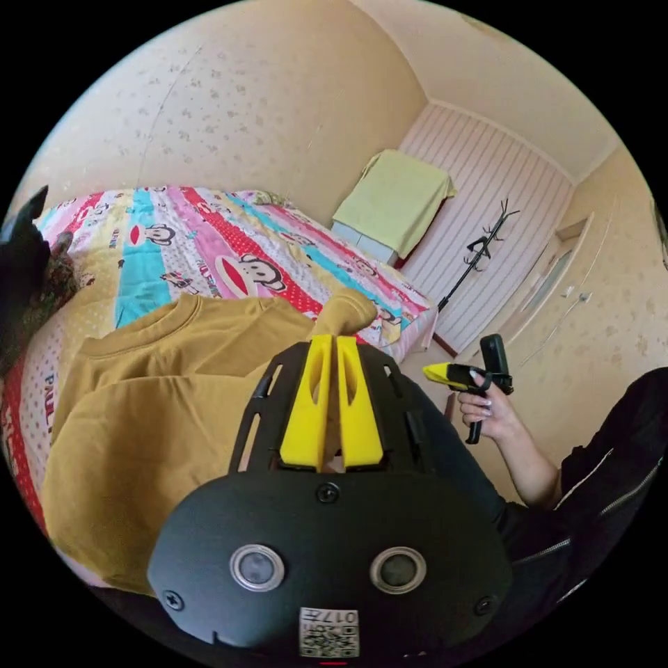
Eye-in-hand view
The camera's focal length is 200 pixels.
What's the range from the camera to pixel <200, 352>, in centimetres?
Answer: about 27.9 centimetres
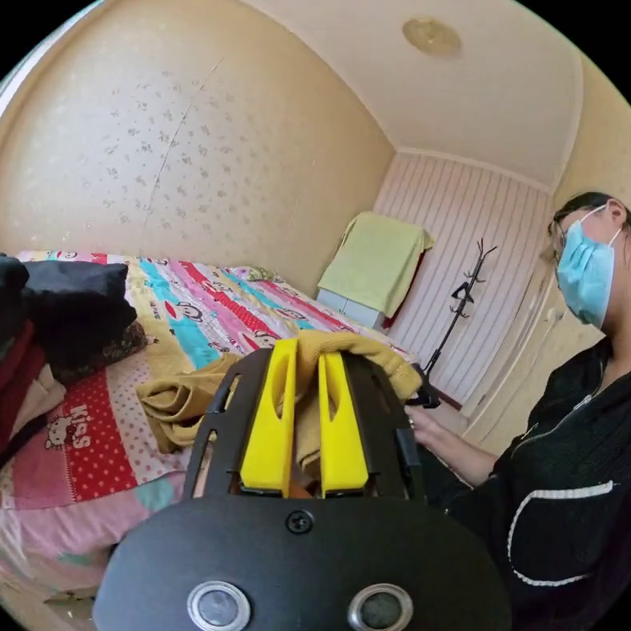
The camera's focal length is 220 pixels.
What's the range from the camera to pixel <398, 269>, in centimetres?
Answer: about 278.3 centimetres
